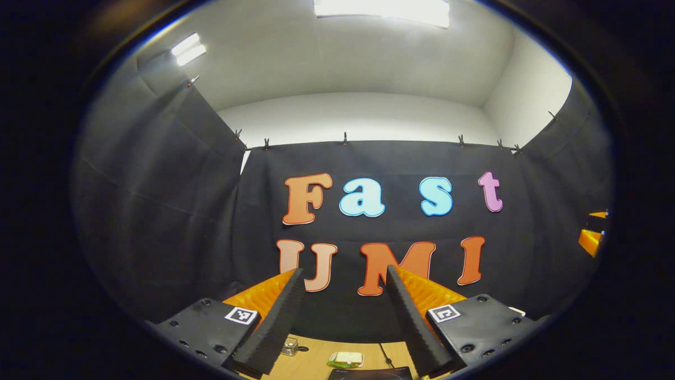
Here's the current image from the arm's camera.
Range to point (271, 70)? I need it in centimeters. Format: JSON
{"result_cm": 143.7}
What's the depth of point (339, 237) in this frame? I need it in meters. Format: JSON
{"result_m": 0.683}
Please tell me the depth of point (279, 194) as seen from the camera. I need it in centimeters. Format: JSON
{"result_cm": 81.5}
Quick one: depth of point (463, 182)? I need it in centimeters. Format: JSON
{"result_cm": 67.0}
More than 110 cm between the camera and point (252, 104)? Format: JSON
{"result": true}
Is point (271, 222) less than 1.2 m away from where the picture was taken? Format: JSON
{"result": true}
